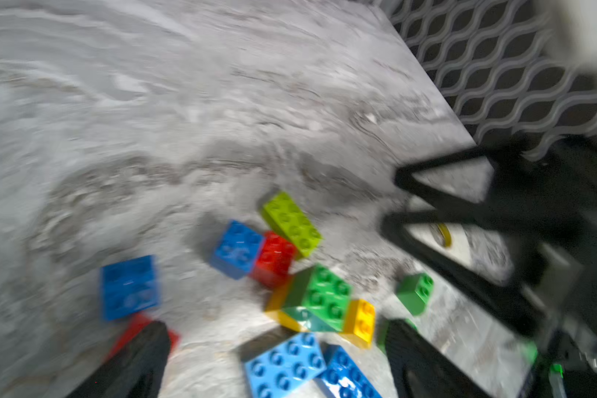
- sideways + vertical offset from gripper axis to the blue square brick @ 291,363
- right 9 mm and down 113 mm
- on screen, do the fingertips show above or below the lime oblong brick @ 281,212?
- below
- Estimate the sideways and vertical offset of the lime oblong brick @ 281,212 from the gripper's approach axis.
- right 2 mm and down 39 mm
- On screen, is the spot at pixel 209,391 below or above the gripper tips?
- below
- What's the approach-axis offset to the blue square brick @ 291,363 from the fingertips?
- 58 mm
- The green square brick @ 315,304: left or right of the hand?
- right
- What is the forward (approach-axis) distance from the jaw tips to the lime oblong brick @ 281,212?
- 157 mm
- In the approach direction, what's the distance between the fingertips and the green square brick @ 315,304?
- 54 mm
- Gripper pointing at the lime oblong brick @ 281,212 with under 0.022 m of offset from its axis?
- no
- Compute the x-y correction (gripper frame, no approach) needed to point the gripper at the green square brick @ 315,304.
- right 24 mm and down 46 mm
